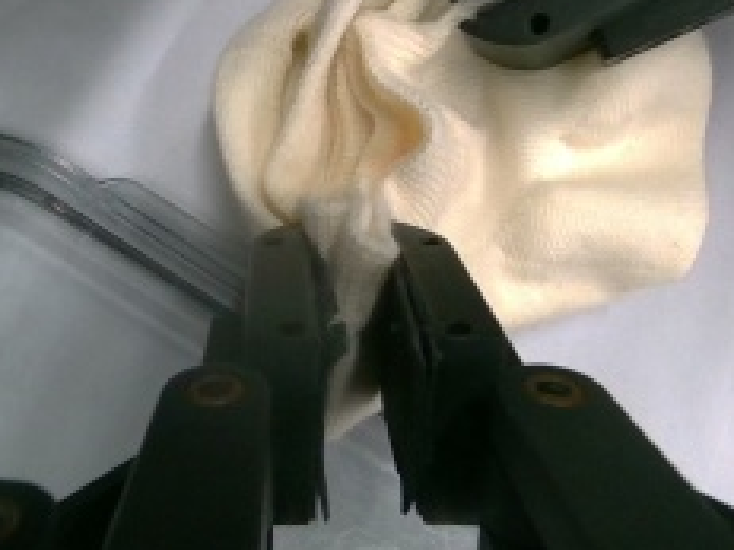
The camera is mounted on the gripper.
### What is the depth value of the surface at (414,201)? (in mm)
Roughly 97 mm from the viewpoint.

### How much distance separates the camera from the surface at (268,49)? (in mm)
Close to 97 mm.

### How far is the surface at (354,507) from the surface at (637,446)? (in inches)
Best guess: 2.7 in.

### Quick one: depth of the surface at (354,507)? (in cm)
12.1 cm from the camera.

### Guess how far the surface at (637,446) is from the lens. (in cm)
Approximately 6.3 cm.

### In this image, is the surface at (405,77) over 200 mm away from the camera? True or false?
false

